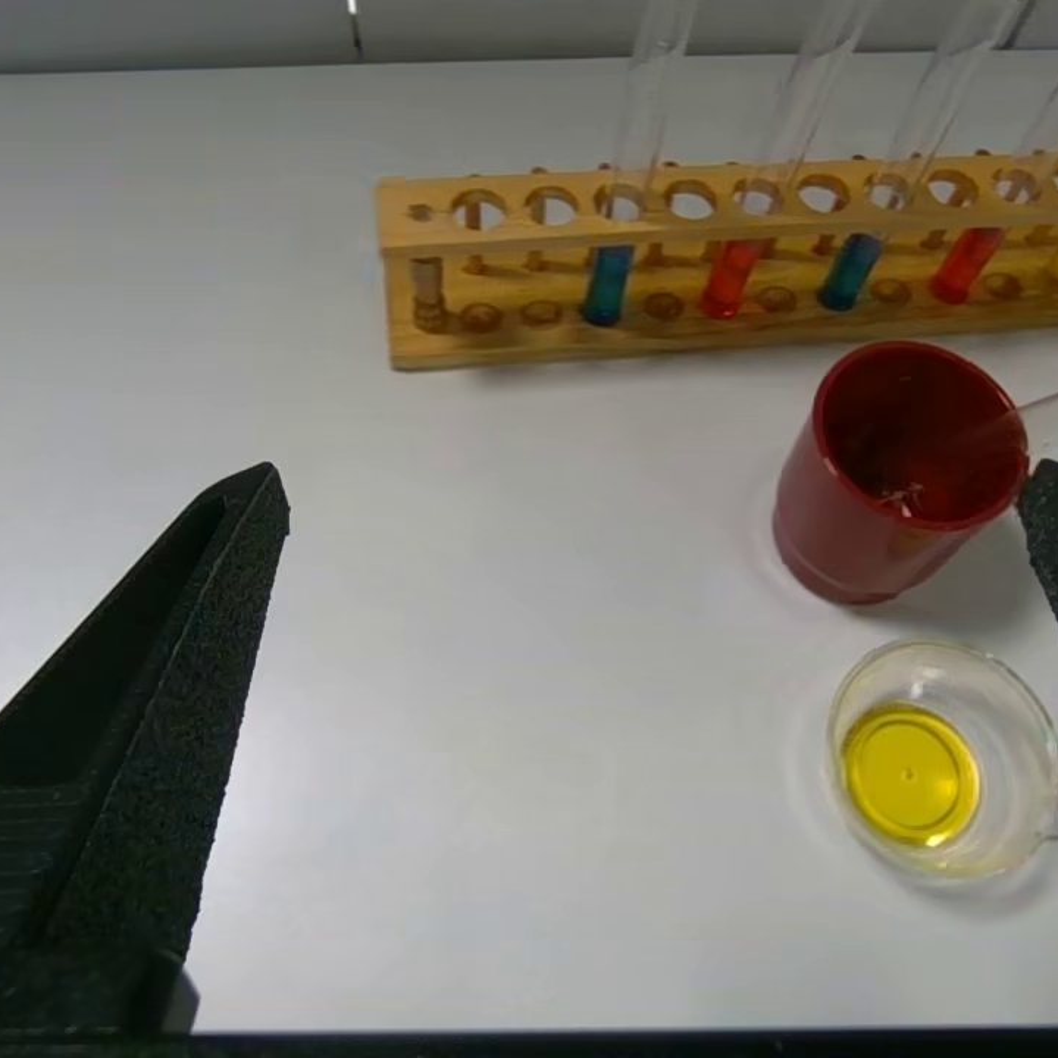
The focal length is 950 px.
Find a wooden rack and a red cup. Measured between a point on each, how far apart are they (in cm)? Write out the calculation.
Wooden rack: at (485, 237), depth ≈ 38.4 cm
Red cup: at (883, 534), depth ≈ 34.3 cm
Difference across the image ≈ 19.1 cm
Depth difference = 38.4 - 34.3 = 4.1 cm
Distance = sqrt(difference across the image^2 + depth difference^2) = sqrt(19.1^2 + 4.1^2) = 19.5 cm
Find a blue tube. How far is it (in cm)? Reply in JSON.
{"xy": [838, 296], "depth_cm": 46.4}
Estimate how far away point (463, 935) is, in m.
0.347
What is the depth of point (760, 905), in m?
0.359
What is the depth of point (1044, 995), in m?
0.350
